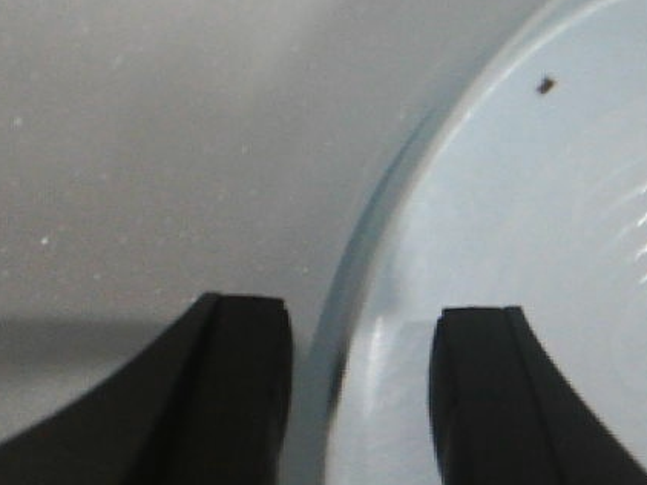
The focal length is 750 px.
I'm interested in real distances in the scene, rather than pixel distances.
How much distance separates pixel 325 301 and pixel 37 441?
0.066 meters

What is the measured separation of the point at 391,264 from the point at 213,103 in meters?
0.044

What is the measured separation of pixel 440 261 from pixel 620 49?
56 millimetres

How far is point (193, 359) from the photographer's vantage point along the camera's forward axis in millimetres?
97

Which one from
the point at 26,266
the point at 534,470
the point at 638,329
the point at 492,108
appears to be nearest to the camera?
the point at 534,470

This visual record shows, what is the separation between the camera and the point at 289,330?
0.110 meters

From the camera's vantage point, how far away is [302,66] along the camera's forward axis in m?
0.122

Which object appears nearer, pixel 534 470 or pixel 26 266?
pixel 534 470

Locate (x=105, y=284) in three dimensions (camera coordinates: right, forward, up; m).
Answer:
(-0.034, 0.120, -0.006)

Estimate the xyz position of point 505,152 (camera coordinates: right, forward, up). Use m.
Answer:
(0.035, 0.141, 0.017)

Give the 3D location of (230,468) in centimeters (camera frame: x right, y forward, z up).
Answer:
(-0.9, 8.0, -2.3)

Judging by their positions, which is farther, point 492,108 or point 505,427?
point 492,108

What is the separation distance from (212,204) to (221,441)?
0.159 feet

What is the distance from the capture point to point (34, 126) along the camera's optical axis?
11.0 cm

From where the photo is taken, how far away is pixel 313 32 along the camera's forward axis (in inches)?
4.76

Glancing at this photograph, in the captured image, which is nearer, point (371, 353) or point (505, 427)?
point (505, 427)

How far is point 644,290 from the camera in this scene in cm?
16.7

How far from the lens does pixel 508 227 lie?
14.6cm

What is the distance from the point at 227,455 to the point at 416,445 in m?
0.079

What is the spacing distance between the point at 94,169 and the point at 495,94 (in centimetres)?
7.1

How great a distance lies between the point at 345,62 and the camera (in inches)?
4.89

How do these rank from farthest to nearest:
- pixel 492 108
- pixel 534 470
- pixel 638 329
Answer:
1. pixel 638 329
2. pixel 492 108
3. pixel 534 470

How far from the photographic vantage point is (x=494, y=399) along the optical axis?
9.2 centimetres
